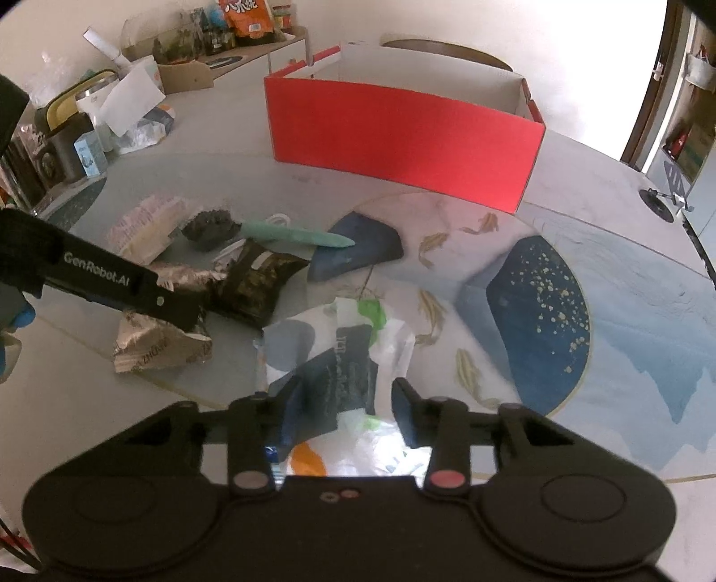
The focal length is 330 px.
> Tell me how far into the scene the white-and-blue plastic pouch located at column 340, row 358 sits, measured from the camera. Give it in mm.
about 141 millimetres
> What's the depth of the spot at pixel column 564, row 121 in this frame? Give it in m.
about 0.912 metres
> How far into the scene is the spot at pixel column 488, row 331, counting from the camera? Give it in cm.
about 22.9 centimetres
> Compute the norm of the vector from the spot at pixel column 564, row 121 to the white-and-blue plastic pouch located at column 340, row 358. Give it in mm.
about 1322 millimetres
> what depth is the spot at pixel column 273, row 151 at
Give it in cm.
about 35.5 centimetres
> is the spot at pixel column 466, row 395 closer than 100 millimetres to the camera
no
